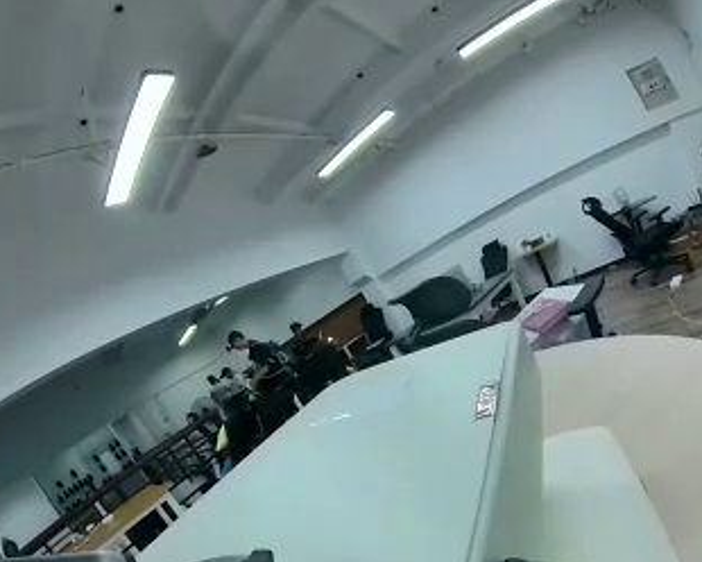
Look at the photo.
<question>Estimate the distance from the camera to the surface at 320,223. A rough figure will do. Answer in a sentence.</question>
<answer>Relative to the camera, the surface at 320,223 sits at a depth of 5.9 m.</answer>
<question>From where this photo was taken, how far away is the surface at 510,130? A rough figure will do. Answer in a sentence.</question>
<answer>From where the picture was taken, the surface at 510,130 is about 4.4 m away.</answer>
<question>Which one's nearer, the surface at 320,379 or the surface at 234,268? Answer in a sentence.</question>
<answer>From the camera's viewpoint, the closer of the surface at 320,379 and the surface at 234,268 is the surface at 320,379.</answer>
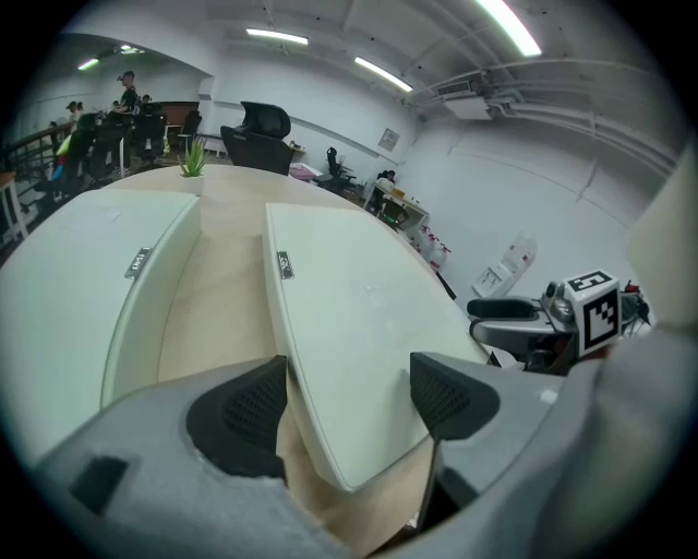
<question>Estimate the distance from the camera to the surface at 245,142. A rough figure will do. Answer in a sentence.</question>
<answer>Relative to the camera, the surface at 245,142 sits at a depth of 0.6 m.</answer>
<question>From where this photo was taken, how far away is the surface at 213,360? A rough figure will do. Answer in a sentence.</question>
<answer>From where the picture was taken, the surface at 213,360 is about 0.1 m away.</answer>
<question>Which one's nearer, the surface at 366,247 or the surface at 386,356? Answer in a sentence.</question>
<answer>From the camera's viewpoint, the closer of the surface at 366,247 and the surface at 386,356 is the surface at 386,356.</answer>
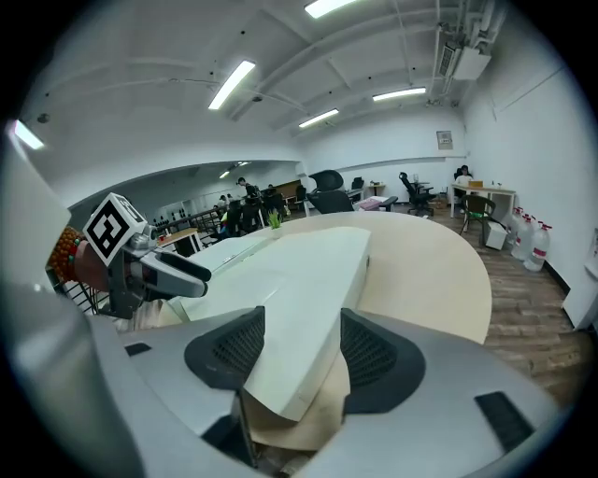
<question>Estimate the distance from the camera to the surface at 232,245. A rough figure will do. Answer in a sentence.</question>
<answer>Relative to the camera, the surface at 232,245 sits at a depth of 0.4 m.</answer>
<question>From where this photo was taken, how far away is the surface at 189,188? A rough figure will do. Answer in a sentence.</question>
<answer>From where the picture was taken, the surface at 189,188 is about 4.4 m away.</answer>
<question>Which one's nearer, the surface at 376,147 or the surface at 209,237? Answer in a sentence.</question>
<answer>From the camera's viewpoint, the closer of the surface at 376,147 and the surface at 209,237 is the surface at 209,237.</answer>
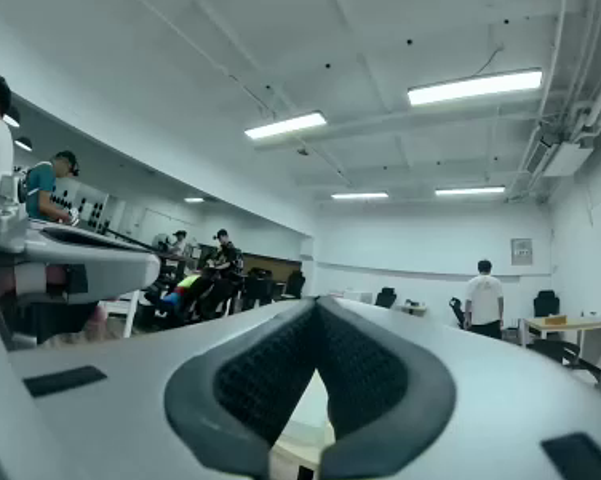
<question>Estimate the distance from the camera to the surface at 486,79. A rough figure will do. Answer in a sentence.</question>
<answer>Relative to the camera, the surface at 486,79 sits at a depth of 1.3 m.</answer>
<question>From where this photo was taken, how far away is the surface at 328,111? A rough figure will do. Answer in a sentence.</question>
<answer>From where the picture was taken, the surface at 328,111 is about 3.4 m away.</answer>
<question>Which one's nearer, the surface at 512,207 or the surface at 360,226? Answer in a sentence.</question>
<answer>From the camera's viewpoint, the closer of the surface at 512,207 and the surface at 360,226 is the surface at 512,207.</answer>
